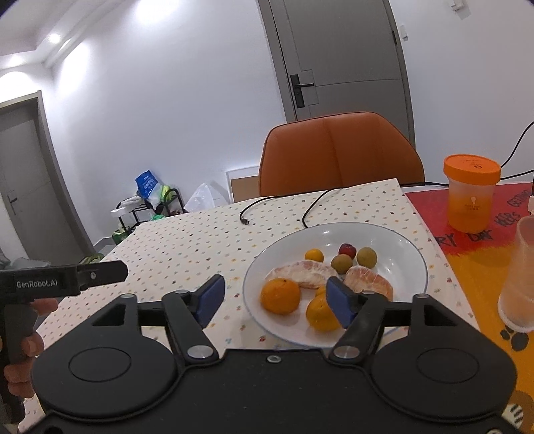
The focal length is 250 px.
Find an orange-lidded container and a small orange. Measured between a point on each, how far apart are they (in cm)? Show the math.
Orange-lidded container: at (473, 177), depth ≈ 25.9 cm
Small orange: at (280, 294), depth ≈ 25.0 cm
Offset in the image plane ≈ 30.2 cm
Depth offset = 25.9 - 25.0 = 0.9 cm
Total distance = √(offset in the image plane² + depth offset²) = √(30.2² + 0.9²) = 30.2 cm
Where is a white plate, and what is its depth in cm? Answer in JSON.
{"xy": [401, 262], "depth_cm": 26.3}
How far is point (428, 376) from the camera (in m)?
0.041
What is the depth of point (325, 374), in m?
0.049
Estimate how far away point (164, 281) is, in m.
0.373
